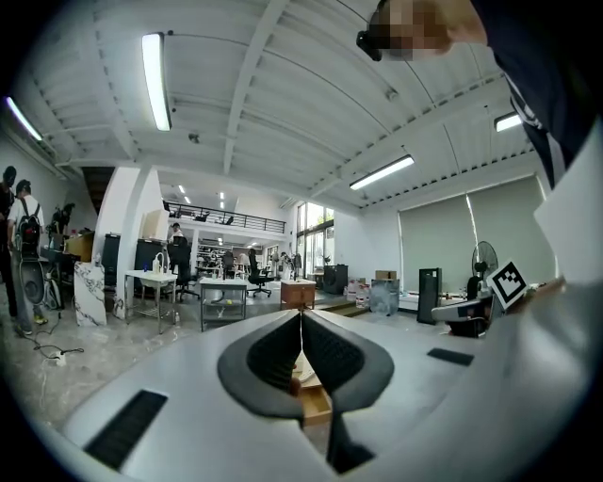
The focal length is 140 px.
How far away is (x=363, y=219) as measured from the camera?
421.5cm

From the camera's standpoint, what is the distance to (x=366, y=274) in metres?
3.900

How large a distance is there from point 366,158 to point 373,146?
0.733ft

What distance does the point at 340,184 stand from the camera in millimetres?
2970

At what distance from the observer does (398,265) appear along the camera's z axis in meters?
3.199

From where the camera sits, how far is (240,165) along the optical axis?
2.357 metres

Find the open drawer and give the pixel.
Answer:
(316,402)

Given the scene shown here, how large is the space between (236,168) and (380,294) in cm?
402.8

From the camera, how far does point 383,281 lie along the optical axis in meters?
2.917

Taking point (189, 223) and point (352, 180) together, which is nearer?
point (352, 180)

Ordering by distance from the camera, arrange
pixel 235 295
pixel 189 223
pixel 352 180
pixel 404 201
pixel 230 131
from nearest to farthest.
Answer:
pixel 230 131
pixel 235 295
pixel 352 180
pixel 404 201
pixel 189 223

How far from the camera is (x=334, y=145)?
74.66 inches

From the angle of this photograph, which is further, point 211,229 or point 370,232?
point 211,229

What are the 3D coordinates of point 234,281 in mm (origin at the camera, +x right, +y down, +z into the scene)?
(-1049, 611, 2090)

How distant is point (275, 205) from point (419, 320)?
591.8 centimetres

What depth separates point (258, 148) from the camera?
6.462 ft

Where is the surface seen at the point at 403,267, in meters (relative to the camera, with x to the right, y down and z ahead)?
(2.605, 0.632, 3.174)

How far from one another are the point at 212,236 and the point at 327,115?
5757 millimetres
